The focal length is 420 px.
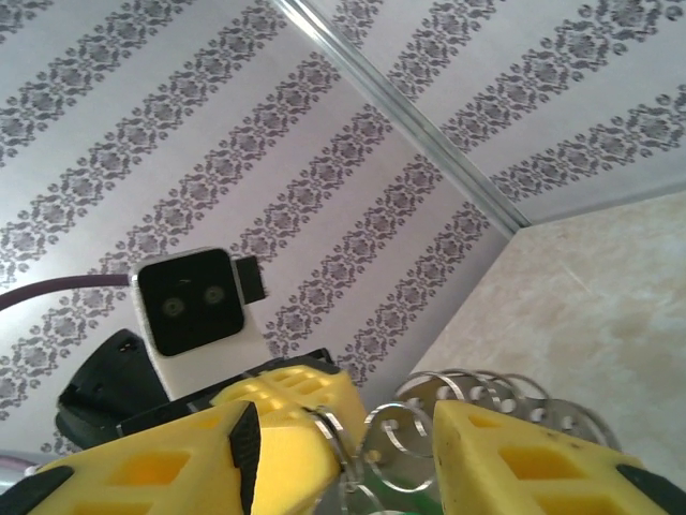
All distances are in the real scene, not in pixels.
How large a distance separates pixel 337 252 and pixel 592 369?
0.454 m

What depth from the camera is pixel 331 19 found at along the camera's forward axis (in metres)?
0.755

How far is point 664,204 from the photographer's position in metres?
0.499

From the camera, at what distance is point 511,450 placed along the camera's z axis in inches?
2.77

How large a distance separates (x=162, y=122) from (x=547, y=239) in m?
0.664

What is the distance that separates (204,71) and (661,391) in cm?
77.0

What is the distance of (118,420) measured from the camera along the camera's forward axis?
23.0 centimetres

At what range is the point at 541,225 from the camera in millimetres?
722

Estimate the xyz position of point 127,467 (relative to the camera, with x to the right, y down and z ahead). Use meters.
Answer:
(-0.035, 0.033, 0.067)

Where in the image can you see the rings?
(399, 438)

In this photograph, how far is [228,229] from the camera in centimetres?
72.2

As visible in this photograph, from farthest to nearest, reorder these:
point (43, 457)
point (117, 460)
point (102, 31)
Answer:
point (102, 31)
point (43, 457)
point (117, 460)

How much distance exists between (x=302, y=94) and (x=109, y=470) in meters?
0.780

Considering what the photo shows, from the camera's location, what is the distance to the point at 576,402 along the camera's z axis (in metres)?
0.393

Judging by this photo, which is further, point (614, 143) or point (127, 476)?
point (614, 143)

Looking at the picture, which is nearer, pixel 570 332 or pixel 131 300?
pixel 570 332

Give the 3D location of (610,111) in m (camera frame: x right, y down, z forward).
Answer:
(0.333, -0.188, 0.520)

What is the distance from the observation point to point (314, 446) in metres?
0.117
